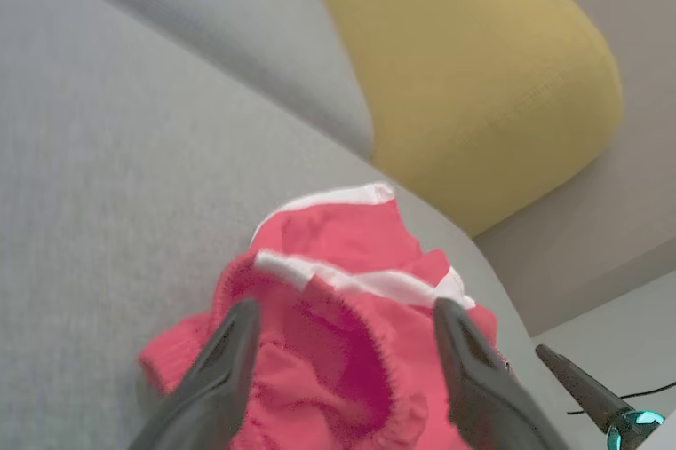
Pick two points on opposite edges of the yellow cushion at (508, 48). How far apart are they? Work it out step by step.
Actual span ≈ 34.0 cm
Opposite edges: (365, 96), (589, 22)
Apparent span = √((589 − 365)² + (96 − 22)²) = 236 px
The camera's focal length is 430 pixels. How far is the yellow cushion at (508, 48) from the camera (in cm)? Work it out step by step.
Depth = focal length × actual span / apparent span = 430 × 34.0 / 236 = 61.9 cm
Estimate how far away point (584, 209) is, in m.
0.80
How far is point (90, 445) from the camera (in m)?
0.14
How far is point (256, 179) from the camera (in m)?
0.29
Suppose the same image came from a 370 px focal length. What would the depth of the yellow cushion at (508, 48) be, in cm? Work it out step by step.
Depth = focal length × actual span / apparent span = 370 × 34.0 / 236 = 53.3 cm
